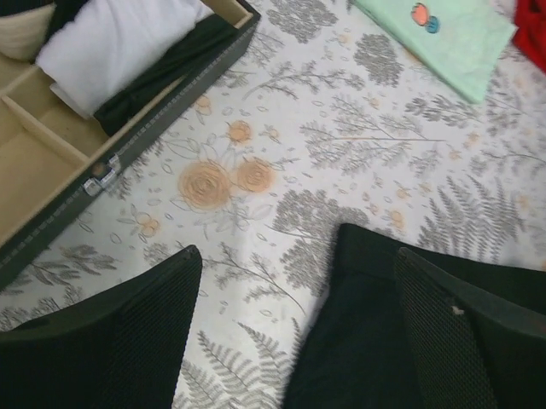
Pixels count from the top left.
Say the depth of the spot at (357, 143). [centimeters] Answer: ~34.5cm
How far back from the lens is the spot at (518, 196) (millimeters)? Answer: ~400mm
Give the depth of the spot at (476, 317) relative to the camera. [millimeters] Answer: ~78mm
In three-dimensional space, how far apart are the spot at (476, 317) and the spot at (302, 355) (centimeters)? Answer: ~22.7cm
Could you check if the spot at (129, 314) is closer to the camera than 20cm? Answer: yes
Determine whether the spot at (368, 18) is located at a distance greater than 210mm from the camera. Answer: yes
